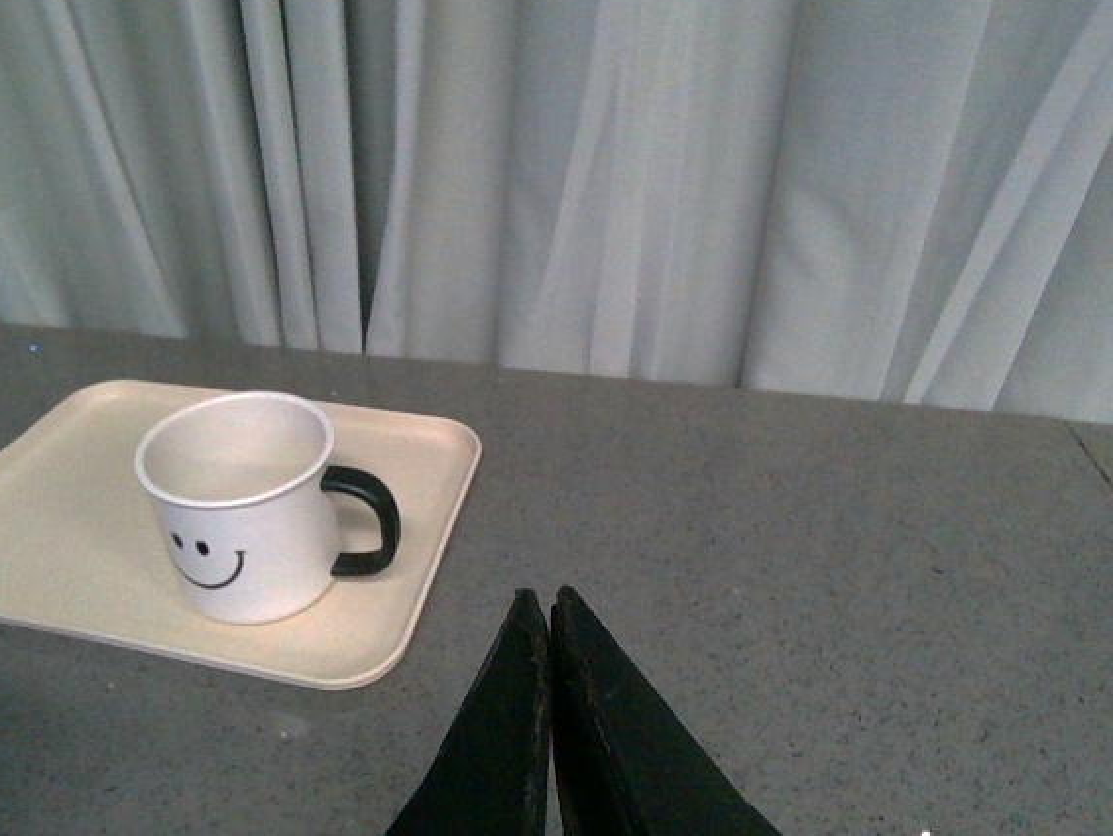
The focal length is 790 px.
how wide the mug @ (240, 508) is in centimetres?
I'd put it at 8.5 cm.
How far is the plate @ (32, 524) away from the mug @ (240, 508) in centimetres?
~20.7 cm
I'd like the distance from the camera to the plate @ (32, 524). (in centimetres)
Its depth is about 46.4 cm.
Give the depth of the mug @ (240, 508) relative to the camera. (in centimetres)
Approximately 34.0 cm.
